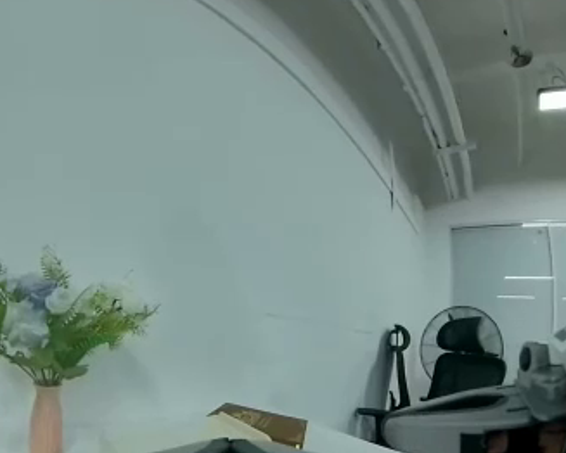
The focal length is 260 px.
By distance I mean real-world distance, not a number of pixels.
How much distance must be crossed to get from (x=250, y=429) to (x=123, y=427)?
308 millimetres

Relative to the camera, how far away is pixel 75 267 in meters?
0.415

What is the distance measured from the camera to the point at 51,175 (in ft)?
1.375

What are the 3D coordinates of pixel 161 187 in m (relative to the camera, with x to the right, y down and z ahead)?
(-0.290, -0.107, 0.614)

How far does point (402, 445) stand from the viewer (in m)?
0.131

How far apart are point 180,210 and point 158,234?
9.3 centimetres

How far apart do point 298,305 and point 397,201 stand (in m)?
1.538

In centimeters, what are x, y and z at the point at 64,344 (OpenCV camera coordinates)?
(-29.0, 14.2, 24.6)

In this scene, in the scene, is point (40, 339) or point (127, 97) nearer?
point (40, 339)

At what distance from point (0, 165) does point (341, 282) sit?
1256 millimetres

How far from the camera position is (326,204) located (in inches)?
47.77

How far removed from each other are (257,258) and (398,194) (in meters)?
1.769

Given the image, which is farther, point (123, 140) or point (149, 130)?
point (149, 130)

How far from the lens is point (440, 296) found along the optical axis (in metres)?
2.515

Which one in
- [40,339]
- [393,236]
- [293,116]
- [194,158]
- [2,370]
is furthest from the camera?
[393,236]

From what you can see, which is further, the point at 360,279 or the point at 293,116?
the point at 360,279

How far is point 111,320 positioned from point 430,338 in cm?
232.7

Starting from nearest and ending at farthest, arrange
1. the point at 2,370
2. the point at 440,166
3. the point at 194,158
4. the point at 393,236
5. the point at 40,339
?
the point at 40,339
the point at 2,370
the point at 194,158
the point at 393,236
the point at 440,166

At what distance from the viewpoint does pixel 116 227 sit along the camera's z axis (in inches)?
19.89

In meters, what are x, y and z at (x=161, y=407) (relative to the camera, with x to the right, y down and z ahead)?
(-0.278, 0.416, 0.465)

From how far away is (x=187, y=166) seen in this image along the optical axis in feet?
2.258

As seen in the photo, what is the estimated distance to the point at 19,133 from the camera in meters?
0.382

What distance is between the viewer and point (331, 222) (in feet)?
4.029
